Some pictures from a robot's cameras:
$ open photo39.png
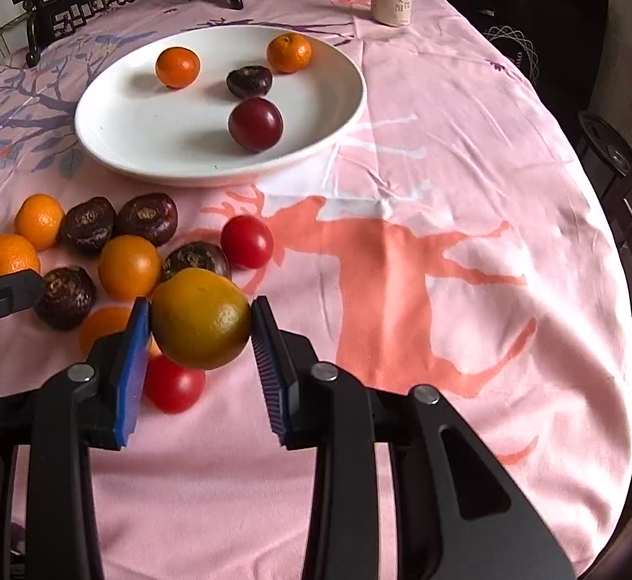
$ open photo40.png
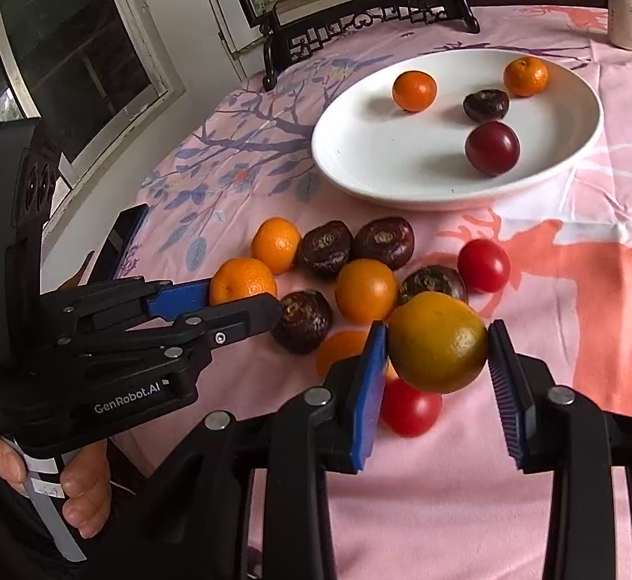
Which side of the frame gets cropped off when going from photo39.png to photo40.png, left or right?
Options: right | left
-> right
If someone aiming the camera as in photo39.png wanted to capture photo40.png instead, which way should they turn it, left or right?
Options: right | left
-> left
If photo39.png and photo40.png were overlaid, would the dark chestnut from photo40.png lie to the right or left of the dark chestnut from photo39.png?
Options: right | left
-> right
